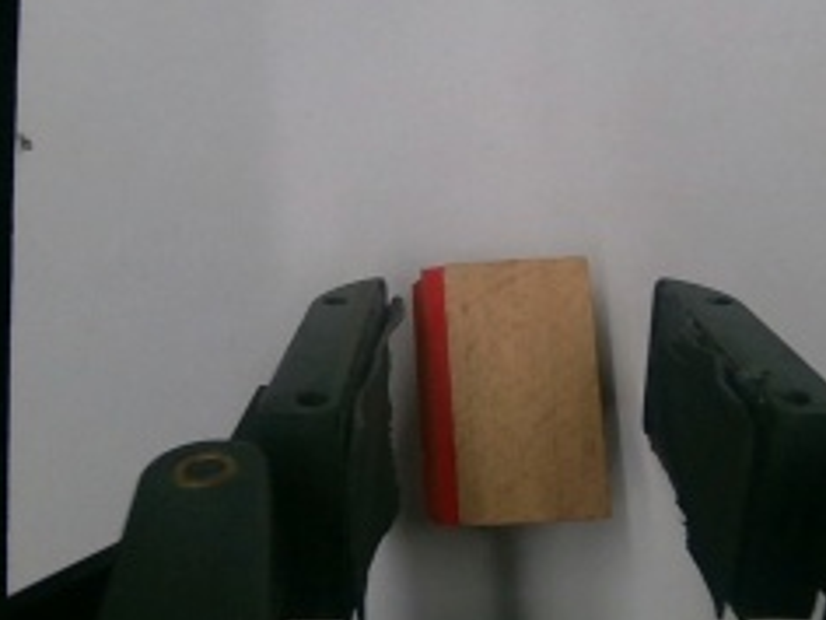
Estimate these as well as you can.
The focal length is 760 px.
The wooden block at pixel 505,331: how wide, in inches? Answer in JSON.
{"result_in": 0.9}
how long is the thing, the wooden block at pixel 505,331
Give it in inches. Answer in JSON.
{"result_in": 1.3}
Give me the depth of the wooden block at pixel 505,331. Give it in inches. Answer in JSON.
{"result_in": 4.1}
